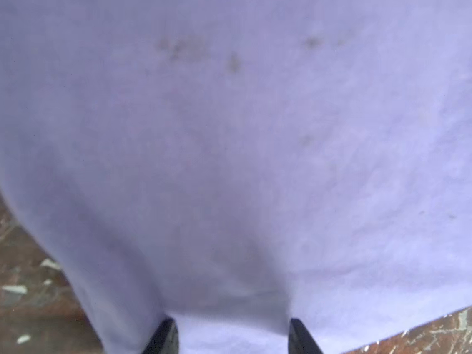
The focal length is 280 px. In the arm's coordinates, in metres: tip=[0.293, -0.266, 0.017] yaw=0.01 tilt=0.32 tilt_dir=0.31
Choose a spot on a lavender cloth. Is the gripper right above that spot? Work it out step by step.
Lavender cloth: pixel (260, 195)
Where the gripper would land: (223, 326)
Error right in the image ≈ 0.012 m
Error up in the image ≈ 0.046 m
Image right, in the arm's axes = (cos(yaw), sin(yaw)) = (cos(0.01), sin(0.01)) = (1.000, 0.010)
Image up, in the arm's axes = (-sin(yaw), cos(yaw)) = (-0.010, 1.000)
Move = error right × image right + error up × image up = 0.012 × (1.000, 0.010) + 0.046 × (-0.010, 1.000) = (0.012, 0.046) m
Goal = tip + move = (0.293, -0.266) + (0.012, 0.046) = (0.305, -0.220) m
Distance to move = √(0.012² + 0.046²) = 0.048 m
Lined up (within 0.02 m)? 0.048 ≥ 0.02, so no
